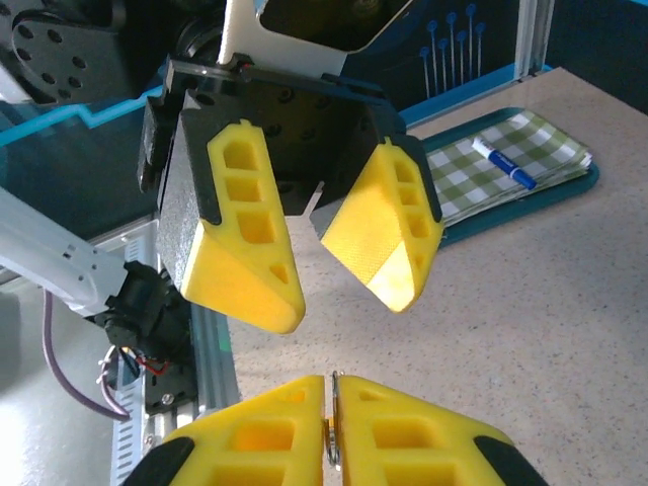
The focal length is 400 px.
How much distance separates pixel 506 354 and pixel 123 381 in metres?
0.504

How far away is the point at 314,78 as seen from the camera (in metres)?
0.157

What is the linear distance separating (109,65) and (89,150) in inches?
22.10

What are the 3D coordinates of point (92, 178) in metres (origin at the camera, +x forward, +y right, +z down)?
(0.697, -0.413, -0.121)

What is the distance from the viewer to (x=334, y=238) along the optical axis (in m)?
0.181

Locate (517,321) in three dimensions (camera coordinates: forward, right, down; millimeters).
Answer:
(456, 223, 86)

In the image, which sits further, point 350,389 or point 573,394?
point 573,394

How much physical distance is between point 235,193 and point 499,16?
800 millimetres

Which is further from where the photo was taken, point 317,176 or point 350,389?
point 317,176

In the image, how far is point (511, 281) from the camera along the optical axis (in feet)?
1.604

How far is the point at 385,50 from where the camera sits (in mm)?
694

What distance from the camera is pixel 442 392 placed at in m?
0.430

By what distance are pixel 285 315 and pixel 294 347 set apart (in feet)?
1.369

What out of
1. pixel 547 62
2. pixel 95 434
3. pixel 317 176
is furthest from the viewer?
pixel 547 62

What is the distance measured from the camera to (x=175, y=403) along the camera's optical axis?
19.63 inches

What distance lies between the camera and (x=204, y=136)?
114 mm

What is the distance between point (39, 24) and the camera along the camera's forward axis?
6.77 inches

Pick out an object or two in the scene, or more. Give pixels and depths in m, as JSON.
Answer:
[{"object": "marker", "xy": [501, 162], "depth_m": 0.589}, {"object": "checked cloth", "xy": [547, 147], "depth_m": 0.597}]
